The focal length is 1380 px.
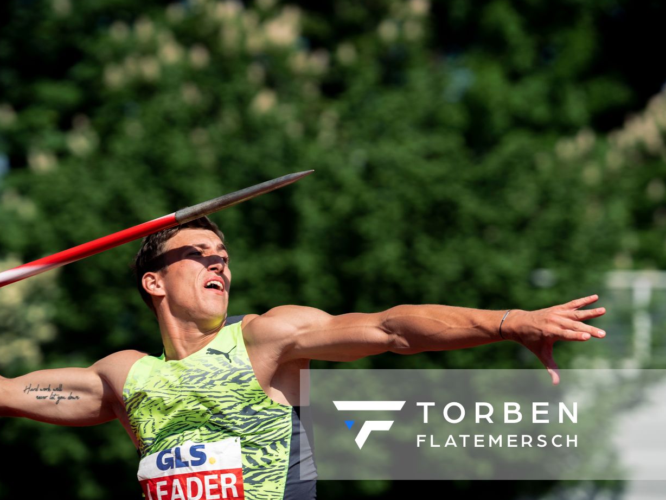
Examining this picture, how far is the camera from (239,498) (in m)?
4.77

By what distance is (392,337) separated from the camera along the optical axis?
4.59 m

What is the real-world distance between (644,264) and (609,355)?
4.73m

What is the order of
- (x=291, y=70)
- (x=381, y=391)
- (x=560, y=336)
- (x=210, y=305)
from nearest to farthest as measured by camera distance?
(x=560, y=336)
(x=210, y=305)
(x=381, y=391)
(x=291, y=70)

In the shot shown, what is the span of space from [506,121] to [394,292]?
6226 millimetres

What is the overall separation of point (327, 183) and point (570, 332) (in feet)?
45.2

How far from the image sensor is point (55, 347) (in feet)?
60.3

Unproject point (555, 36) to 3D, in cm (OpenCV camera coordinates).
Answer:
(421, -405, 2641)

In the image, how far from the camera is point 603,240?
59.9 feet

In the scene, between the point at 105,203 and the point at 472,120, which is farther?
the point at 472,120

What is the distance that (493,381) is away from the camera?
16.9m

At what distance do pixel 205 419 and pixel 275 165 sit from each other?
1311 centimetres

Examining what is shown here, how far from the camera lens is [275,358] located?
4833mm

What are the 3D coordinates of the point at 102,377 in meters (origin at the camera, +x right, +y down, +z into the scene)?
(-0.88, 0.49, 5.25)

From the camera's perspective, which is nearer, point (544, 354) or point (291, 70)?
point (544, 354)

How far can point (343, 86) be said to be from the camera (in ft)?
73.8

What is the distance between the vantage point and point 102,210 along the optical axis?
17.9 m

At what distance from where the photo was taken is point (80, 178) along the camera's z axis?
59.8 feet

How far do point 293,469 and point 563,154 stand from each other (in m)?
15.9

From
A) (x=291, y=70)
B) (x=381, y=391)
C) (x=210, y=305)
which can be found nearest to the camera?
(x=210, y=305)

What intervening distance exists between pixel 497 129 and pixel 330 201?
5.64m

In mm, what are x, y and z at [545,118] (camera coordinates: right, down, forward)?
(3695, -2287, 24140)

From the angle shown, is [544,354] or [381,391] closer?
[544,354]
